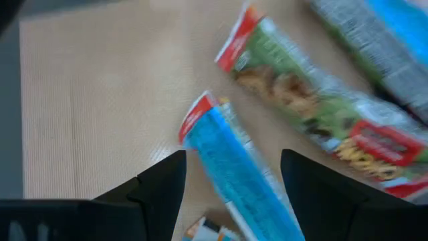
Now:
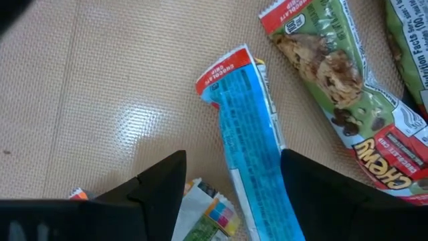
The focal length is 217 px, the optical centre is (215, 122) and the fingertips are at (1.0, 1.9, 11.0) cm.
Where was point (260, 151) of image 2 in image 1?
[245, 180]
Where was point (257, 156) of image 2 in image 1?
[245, 185]
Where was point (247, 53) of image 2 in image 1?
[210, 98]
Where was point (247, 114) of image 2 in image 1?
[222, 151]
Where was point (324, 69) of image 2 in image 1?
[279, 91]
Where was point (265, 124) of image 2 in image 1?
[241, 155]
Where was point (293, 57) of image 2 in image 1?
[250, 88]
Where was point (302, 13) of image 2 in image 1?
[246, 49]
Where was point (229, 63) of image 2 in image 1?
[197, 111]
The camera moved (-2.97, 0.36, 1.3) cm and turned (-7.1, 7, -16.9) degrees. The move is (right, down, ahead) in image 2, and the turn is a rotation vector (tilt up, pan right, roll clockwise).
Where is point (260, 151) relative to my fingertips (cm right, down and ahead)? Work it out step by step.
Match in image 1: (245, 180)
Lens distortion: small
With the camera's turn undone = (245, 180) rotated by (7.1, -7, 16.9) degrees = (205, 154)
Parallax in x = 205 - 260 = -55 px
Pixels from centre = 205 - 215 = -10 px
Depth = (focal length * move right - pixels from centre * move ahead) / parallax = (217 * (-2.97) - (-10) * 1.3) / (-55) = (-644.49 - (-13)) / (-55) = -631.49 / (-55) = 11.5 cm
Right of the camera = (x - centre x) * depth / focal length = (260 - 215) * 11.5 / 217 = 2.4 cm
Down from the camera = (y - centre y) * depth / focal length = (151 - 122) * 11.5 / 217 = 1.5 cm
From the fingertips = (right, down, depth) - fingertips = (2.4, 1.5, 11.5) - (1.0, 1.9, 11.0) = (1.4, -0.4, 0.5) cm
Would the fingertips close on that exact spot? maybe
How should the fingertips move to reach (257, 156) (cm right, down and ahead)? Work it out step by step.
Match in image 1: (245, 185)
Lens distortion: small
With the camera's turn undone = (245, 185) rotated by (7.1, -7, 16.9) degrees = (203, 159)
Parallax in x = 203 - 257 = -54 px
Pixels from centre = 203 - 215 = -12 px
Depth = (focal length * move right - pixels from centre * move ahead) / parallax = (217 * (-2.97) - (-12) * 1.3) / (-54) = (-644.49 - (-15.6)) / (-54) = -628.89 / (-54) = 11.6 cm
Right of the camera = (x - centre x) * depth / focal length = (257 - 215) * 11.6 / 217 = 2.2 cm
Down from the camera = (y - centre y) * depth / focal length = (156 - 122) * 11.6 / 217 = 1.8 cm
From the fingertips = (right, down, depth) - fingertips = (2.2, 1.8, 11.6) - (1.0, 1.9, 11.0) = (1.2, -0.1, 0.6) cm
Would the fingertips close on that exact spot? maybe
